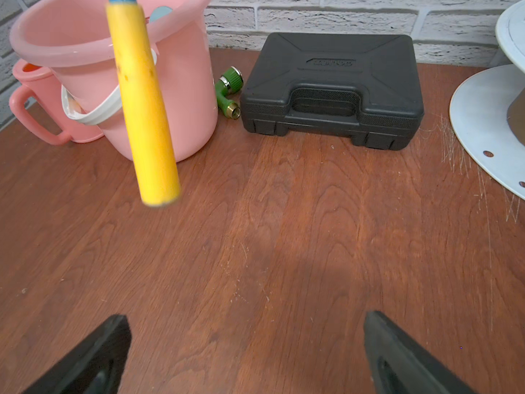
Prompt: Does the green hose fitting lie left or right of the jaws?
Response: left

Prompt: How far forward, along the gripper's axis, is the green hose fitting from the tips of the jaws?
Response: 39.8 cm

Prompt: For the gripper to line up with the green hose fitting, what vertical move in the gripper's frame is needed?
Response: up by 5.4 cm

